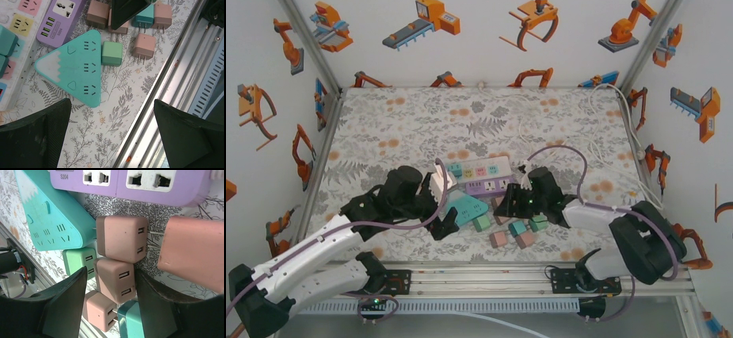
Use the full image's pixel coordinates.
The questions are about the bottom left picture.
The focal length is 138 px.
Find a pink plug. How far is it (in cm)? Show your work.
Pixel: (117, 283)
Endpoints: (114, 259), (118, 304)
Size in pixels = sqrt((118 - 114)**2 + (304 - 259)**2) = 45 px
True size ~ 4.4 cm
Depth = focal length * true size / size in pixels = 138 * 4.4 / 45 = 13.5 cm
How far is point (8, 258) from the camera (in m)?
0.398
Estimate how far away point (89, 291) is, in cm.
20.9
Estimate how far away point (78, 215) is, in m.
0.156
